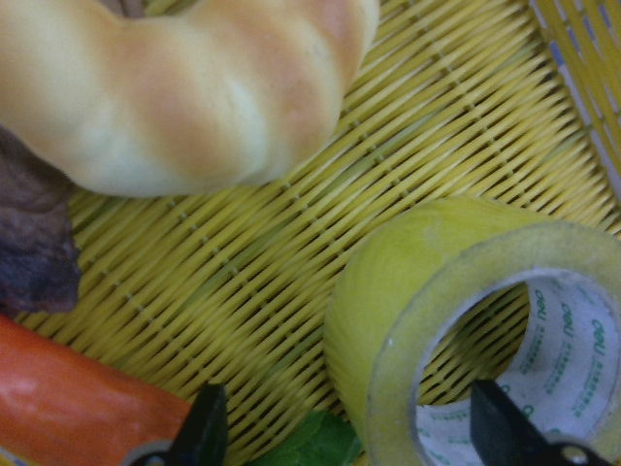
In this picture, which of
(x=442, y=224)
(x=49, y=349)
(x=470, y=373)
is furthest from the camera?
(x=470, y=373)

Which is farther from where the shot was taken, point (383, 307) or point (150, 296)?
point (150, 296)

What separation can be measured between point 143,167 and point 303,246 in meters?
0.08

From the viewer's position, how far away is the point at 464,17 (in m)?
0.17

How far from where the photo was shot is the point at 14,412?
0.416 ft

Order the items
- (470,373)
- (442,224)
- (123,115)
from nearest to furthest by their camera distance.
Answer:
1. (123,115)
2. (442,224)
3. (470,373)

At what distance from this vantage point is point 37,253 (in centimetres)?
12.5

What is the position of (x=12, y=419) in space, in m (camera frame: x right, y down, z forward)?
(-0.085, 0.053, 0.127)

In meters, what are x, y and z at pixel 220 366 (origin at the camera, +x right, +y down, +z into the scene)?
(-0.036, 0.053, 0.179)

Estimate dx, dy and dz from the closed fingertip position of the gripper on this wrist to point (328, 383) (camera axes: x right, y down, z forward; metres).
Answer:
(-0.005, 0.007, 0.034)

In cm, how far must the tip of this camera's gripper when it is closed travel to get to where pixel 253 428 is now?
5.2

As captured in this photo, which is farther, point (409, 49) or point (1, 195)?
point (409, 49)

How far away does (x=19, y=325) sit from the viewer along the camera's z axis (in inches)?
5.31

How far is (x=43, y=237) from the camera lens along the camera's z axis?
12.5 centimetres

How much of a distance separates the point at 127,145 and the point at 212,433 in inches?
2.98

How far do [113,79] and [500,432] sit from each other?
0.410ft

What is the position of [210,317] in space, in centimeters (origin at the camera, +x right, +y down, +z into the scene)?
(-3.9, 3.3, 17.3)

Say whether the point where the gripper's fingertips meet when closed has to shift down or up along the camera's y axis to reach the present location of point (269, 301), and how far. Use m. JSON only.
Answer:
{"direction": "up", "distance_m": 0.031}

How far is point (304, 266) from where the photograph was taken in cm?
17.7

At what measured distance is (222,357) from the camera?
17.8cm

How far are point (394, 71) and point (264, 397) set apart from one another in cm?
13.9

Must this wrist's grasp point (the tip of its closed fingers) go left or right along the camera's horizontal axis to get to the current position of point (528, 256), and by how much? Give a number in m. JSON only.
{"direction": "right", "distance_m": 0.055}

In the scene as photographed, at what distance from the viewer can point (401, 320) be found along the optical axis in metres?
0.14

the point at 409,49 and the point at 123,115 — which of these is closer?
the point at 123,115

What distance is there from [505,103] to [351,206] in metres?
0.07

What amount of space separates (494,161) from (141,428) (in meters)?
0.16

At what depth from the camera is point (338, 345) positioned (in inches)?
6.72
